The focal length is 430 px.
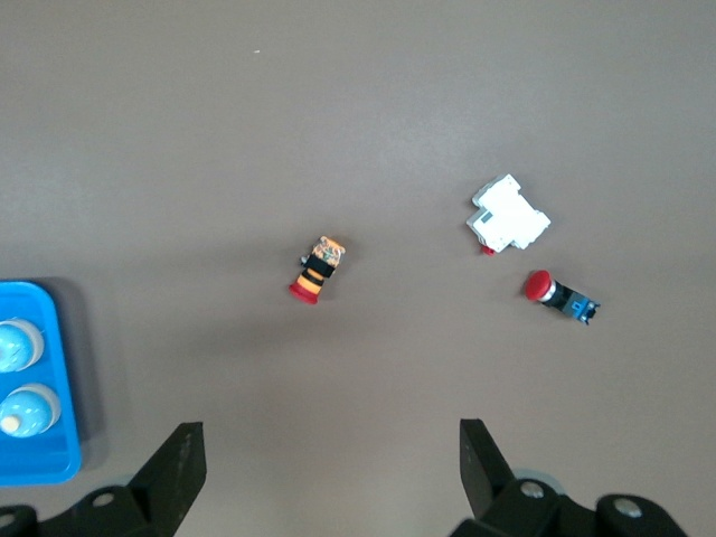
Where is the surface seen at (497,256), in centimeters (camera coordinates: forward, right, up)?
(51.8, 16.4, 1.6)

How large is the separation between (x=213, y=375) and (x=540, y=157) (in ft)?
1.568

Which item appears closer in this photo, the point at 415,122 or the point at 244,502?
the point at 415,122

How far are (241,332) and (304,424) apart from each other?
146mm

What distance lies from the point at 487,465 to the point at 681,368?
57.1 centimetres

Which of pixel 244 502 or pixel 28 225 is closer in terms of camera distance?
pixel 28 225

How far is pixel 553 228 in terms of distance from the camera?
51.1cm

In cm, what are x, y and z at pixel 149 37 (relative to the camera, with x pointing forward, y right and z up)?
(47.3, -23.3, 25.7)

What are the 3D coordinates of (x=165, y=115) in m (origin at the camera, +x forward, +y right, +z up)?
(0.490, -0.223, 0.176)

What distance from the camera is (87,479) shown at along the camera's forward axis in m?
0.579

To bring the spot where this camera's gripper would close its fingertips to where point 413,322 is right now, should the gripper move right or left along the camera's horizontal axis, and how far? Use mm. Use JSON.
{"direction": "right", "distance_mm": 76}

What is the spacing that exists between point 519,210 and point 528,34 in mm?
194

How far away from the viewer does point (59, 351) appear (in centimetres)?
51.2

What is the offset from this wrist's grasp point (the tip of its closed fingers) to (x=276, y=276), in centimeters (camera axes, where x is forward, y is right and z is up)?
(36.1, -9.0, 5.2)

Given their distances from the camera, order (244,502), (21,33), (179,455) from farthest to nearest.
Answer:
1. (244,502)
2. (21,33)
3. (179,455)

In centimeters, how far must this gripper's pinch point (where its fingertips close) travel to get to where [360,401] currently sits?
40.5

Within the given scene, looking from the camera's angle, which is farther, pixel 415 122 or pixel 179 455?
pixel 415 122

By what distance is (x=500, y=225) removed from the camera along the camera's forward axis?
47.7 centimetres

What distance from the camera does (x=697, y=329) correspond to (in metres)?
0.534

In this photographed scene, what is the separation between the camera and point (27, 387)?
53.8 cm

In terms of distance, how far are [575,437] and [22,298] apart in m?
0.722

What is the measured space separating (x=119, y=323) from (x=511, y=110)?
535 millimetres

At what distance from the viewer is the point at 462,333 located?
0.537 meters

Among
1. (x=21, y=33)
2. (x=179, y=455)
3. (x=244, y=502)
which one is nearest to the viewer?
(x=179, y=455)

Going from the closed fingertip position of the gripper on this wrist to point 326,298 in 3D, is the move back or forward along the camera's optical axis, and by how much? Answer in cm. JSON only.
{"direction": "forward", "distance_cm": 36.5}

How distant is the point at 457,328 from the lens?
535 millimetres

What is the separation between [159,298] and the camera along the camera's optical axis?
1.738 ft
